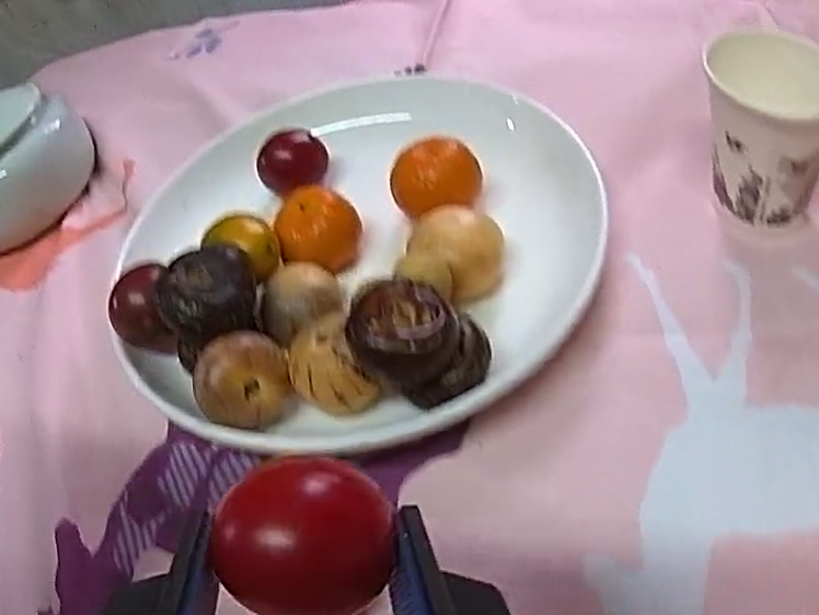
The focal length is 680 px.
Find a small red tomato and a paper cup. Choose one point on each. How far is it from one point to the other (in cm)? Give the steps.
Small red tomato: at (301, 544), depth ≈ 10.7 cm
Paper cup: at (782, 94), depth ≈ 24.5 cm
Difference across the image ≈ 27.5 cm
Depth difference = 24.5 - 10.7 = 13.8 cm
Straight-line distance = √(difference across the image² + depth difference²) = √(27.5² + 13.8²) = 30.8 cm
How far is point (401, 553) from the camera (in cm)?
11.2
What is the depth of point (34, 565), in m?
0.300
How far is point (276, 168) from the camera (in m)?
0.368
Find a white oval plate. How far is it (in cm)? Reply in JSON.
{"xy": [544, 193], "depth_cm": 32.2}
